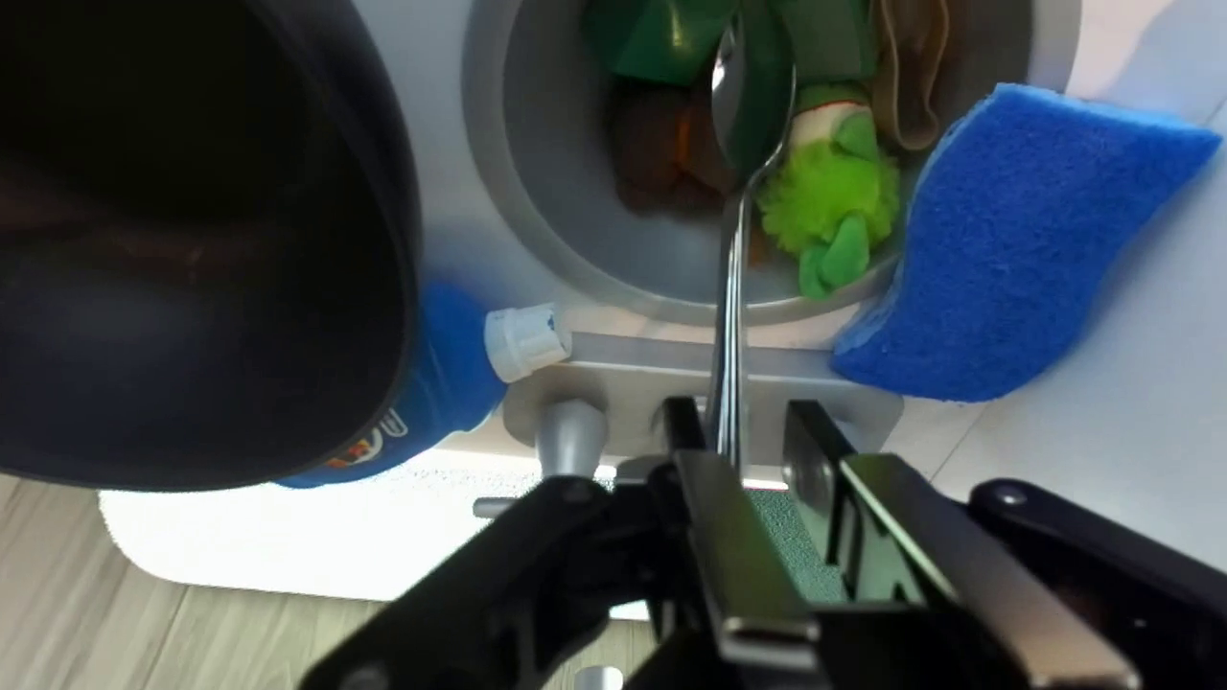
The span of the fuzzy green toy from edge to edge is 1.6in.
The direct distance between the fuzzy green toy seen at (828,199) and the metal spoon seen at (755,68) works out to 1.9in.
In the real world, the longest dimension of the fuzzy green toy is about 2.3in.
